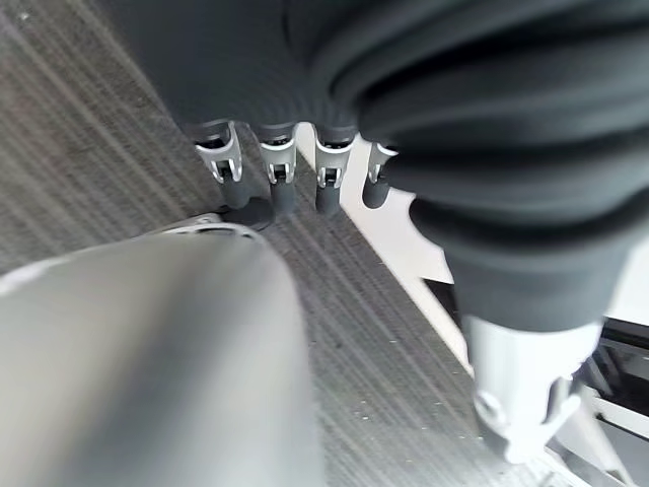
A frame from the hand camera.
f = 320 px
Prompt: Tell me which of the point at (40,224) and the point at (615,279) sits nearer to the lens.
Response: the point at (615,279)

Prompt: I'd like the distance from the camera to the point at (438,167).
Response: 0.070 m

Prompt: Give the depth of the point at (278,398) relative to the camera.
Response: 0.173 m

Prompt: depth from camera for the point at (405,260)
Response: 0.607 m

Prompt: Please give distance of the point at (27,168) from the point at (40,224).
Response: 0.099 m

Prompt: In this picture, how far from the camera is the point at (27,168)?
Response: 0.555 m

